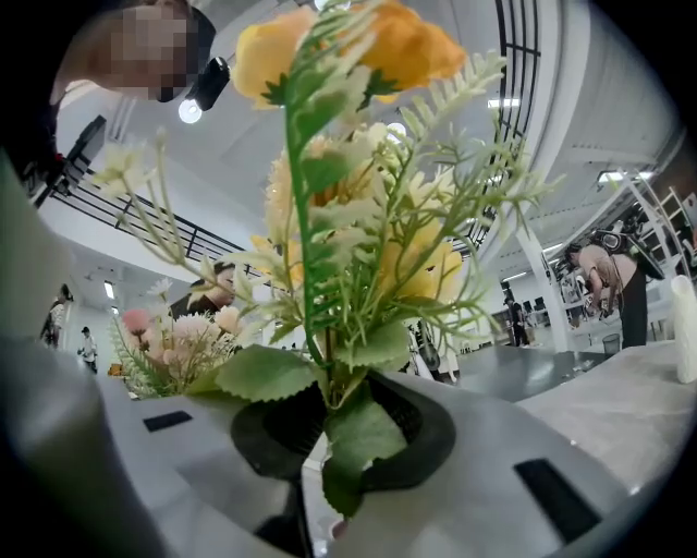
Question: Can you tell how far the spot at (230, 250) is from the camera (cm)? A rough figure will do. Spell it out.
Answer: three hundred fifty-one centimetres

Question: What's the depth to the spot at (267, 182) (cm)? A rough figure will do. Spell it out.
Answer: three hundred ninety-five centimetres

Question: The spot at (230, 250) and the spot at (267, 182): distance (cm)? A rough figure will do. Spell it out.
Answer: two hundred sixteen centimetres

